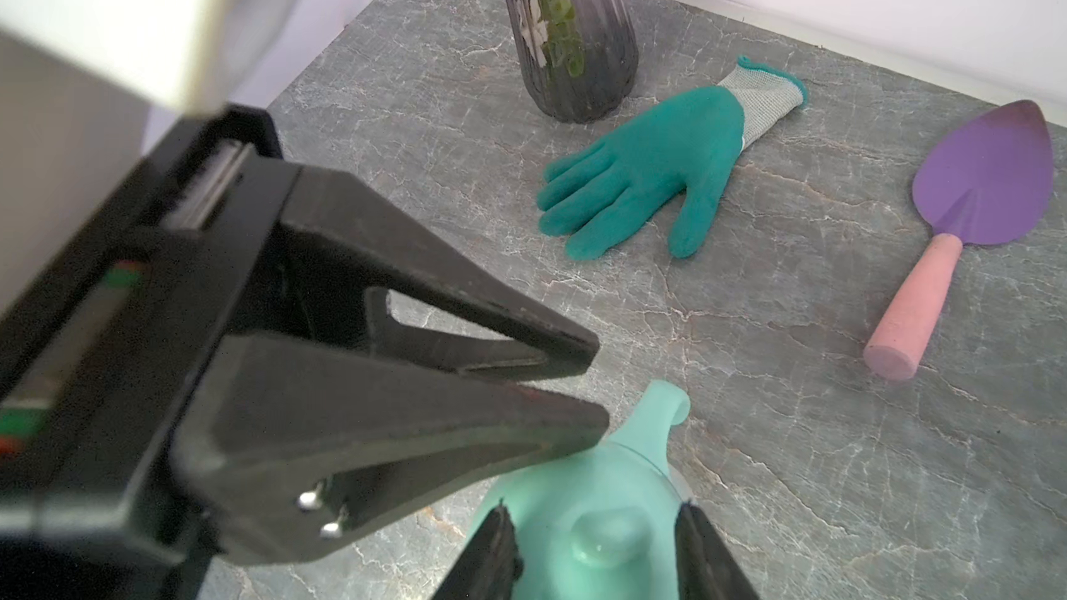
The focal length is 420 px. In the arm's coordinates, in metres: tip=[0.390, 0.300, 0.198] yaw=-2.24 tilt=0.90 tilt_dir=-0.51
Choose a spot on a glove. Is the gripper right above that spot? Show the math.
Glove: at (674, 150)
Going straight down, the gripper lands at: (597, 534)
Error right in the picture ≈ 0.031 m
Error up in the picture ≈ 0.240 m
Picture right, in the arm's axes = (cos(yaw), sin(yaw)) = (cos(-2.24), sin(-2.24)) = (-0.620, -0.784)
Picture up, in the arm's axes = (-sin(yaw), cos(yaw)) = (0.784, -0.620)
Move = error right × picture right + error up × picture up = 0.031 × (-0.620, -0.784) + 0.240 × (0.784, -0.620) = (0.169, -0.173) m
Target = tip + move = (0.390, 0.300) + (0.169, -0.173) = (0.559, 0.127) m
Distance to move = √(0.169² + (-0.173)²) = 0.242 m
Lined up (within 0.02 m)? 0.242 ≥ 0.02, so no
